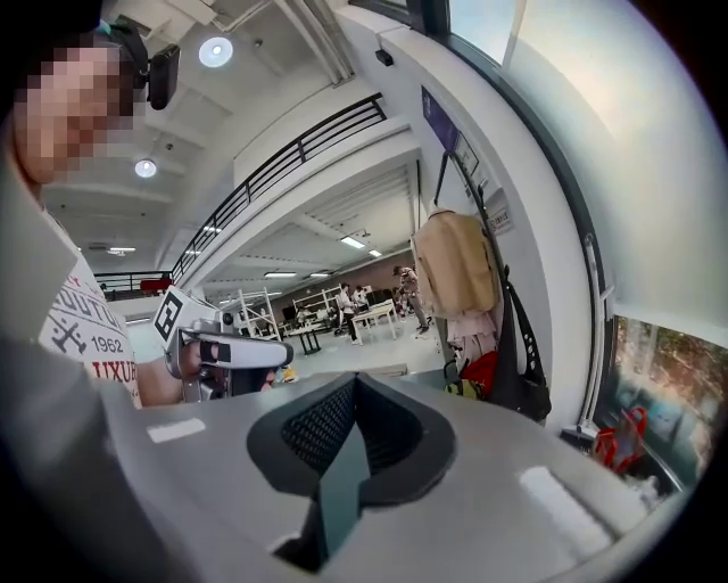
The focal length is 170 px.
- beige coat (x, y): [455, 263]
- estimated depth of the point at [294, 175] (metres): 1.96
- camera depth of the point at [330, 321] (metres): 5.87
